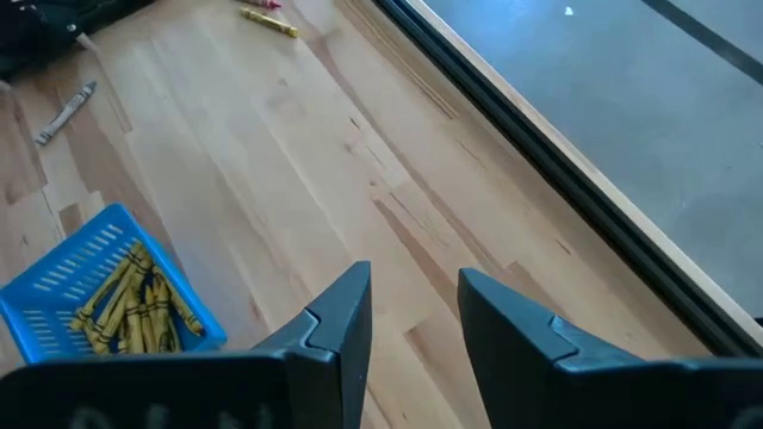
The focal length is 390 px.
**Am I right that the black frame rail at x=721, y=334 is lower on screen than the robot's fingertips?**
Yes.

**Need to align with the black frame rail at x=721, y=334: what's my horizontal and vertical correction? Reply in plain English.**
Shift it 23.7 centimetres right and 12.8 centimetres down.

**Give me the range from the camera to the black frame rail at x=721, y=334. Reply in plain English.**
Roughly 28.5 centimetres.

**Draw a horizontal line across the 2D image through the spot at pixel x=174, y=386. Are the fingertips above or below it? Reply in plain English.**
The fingertips appear above the spot at pixel x=174, y=386 in the 2D image.

